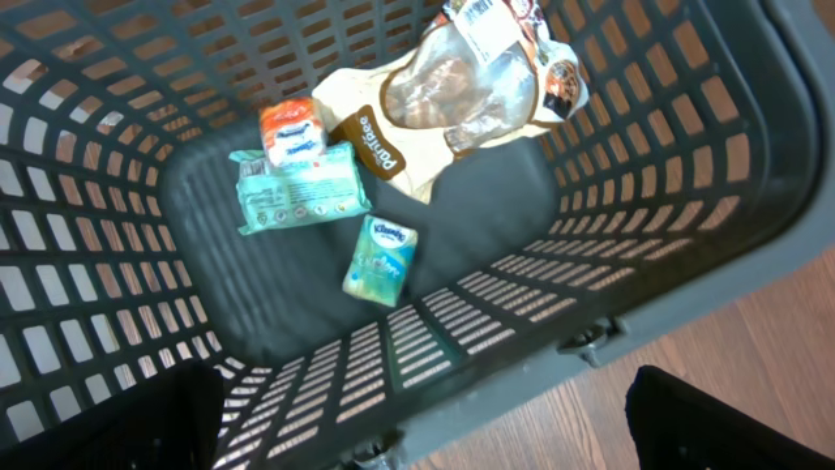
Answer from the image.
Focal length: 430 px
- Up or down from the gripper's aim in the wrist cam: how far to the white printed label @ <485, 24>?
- 7.6 centimeters up
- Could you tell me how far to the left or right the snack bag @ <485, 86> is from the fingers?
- 5.4 centimeters right
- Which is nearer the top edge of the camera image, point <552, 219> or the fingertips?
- point <552, 219>
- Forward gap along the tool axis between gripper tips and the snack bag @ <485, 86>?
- 28.9 centimeters
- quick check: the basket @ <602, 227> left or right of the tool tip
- right
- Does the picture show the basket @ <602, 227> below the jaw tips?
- no
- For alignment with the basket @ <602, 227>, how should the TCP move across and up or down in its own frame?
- 14.3 centimeters right / 6.8 centimeters down
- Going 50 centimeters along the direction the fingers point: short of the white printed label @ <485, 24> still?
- no
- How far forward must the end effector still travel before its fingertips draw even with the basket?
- 23.0 centimeters
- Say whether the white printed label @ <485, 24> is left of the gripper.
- no
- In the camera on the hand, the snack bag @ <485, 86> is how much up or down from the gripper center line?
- 3.0 centimeters up
